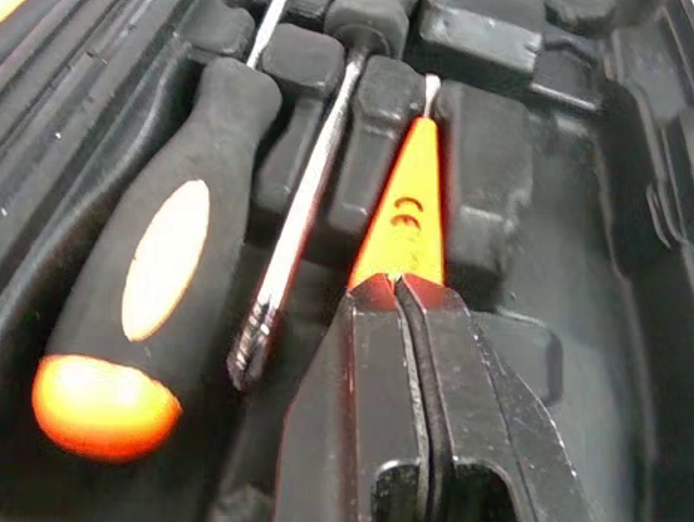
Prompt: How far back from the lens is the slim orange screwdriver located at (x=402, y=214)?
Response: Roughly 11.7 centimeters.

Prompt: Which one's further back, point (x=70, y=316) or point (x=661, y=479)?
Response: Point (x=661, y=479), by depth.

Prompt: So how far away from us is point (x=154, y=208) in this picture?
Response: Depth: 9.7 centimeters.

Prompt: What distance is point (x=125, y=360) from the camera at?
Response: Its depth is about 8.4 centimeters.

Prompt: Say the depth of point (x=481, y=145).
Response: About 13.2 centimeters from the camera.

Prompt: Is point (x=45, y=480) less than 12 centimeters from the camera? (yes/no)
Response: Yes

